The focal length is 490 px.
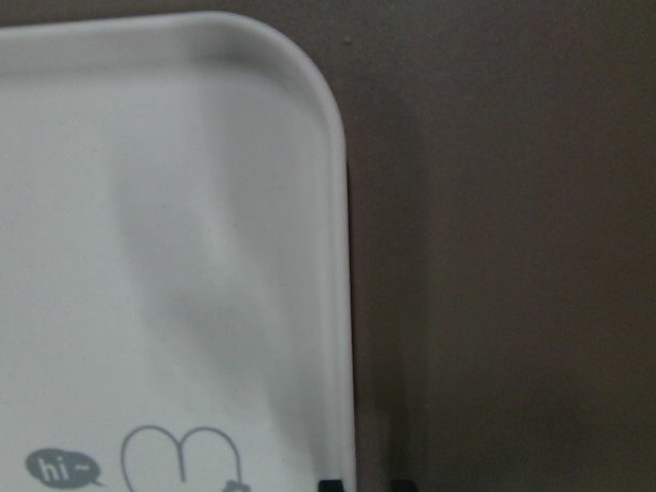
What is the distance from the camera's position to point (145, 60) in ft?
0.445

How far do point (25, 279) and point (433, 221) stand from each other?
0.126 metres

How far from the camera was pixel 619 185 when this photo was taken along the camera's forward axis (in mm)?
127

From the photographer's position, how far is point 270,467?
155mm

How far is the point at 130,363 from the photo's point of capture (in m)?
0.154

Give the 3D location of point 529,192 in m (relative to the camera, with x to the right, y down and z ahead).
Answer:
(0.054, -0.014, 0.130)

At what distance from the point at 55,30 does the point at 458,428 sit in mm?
163

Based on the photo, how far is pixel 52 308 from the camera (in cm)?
15.4

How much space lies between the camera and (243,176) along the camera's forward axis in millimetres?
139

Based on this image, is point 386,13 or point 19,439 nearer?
point 386,13

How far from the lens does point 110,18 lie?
0.134m

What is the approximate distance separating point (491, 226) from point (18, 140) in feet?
0.459

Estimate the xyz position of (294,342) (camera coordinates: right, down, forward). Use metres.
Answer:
(-0.010, 0.029, 0.147)

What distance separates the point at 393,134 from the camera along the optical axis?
0.433 feet

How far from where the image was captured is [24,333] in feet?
0.513

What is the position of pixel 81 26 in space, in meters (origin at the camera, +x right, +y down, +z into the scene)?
(-0.068, -0.060, 0.133)

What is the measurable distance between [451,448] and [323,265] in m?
0.069

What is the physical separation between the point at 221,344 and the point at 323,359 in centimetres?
3.2

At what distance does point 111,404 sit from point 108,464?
21mm

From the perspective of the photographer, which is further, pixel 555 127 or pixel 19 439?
pixel 19 439
